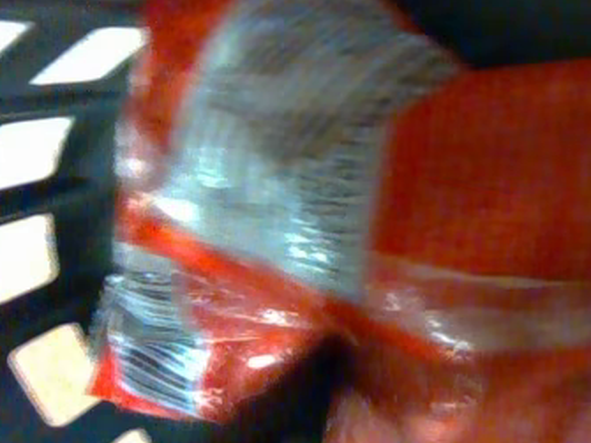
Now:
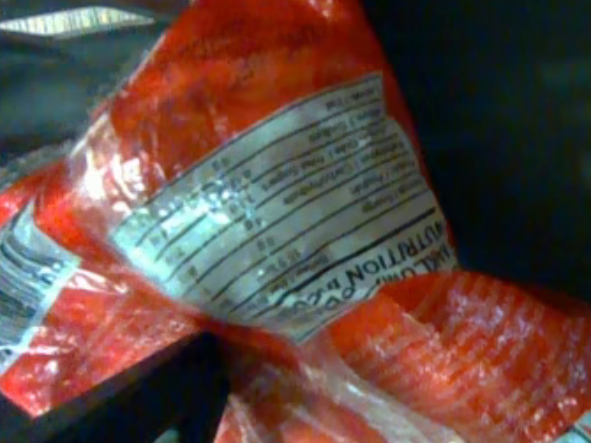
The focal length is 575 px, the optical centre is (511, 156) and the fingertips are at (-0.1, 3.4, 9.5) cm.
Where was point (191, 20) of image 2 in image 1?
[156, 7]
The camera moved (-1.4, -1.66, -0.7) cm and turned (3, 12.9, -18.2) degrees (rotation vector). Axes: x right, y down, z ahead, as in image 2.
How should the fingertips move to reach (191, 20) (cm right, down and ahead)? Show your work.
In image 1: (156, 7)
Lens distortion: small
Without the rotation = (156, 7) rotated by (-3, -12.9, 18.2) degrees = (33, -126)
Shift in x = 33 - 191 = -158 px
Pixels from centre = 33 - 511 = -478 px
Depth = (focal length * move right - pixels from centre * move ahead) / shift = (575 * (-1.4) - (-478) * (-0.7)) / (-158) = (-805 - 334.6) / (-158) = -1139.6 / (-158) = 7.2 cm
Right of the camera = (x - centre x) * depth / focal length = (191 - 511) * 7.2 / 575 = -4.0 cm
Down from the camera = (y - centre y) * depth / focal length = (20 - 156) * 7.2 / 575 = -1.7 cm
From the fingertips = (right, down, depth) - fingertips = (-4.0, -1.7, 7.2) - (-0.1, 3.4, 9.5) = (-3.9, -5.1, -2.3) cm
Between the fingers? no
